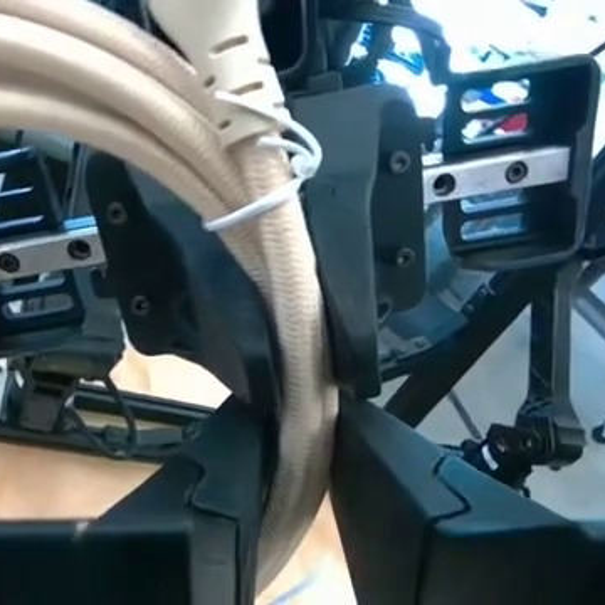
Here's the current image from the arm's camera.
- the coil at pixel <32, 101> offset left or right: Left 0.04 meters.
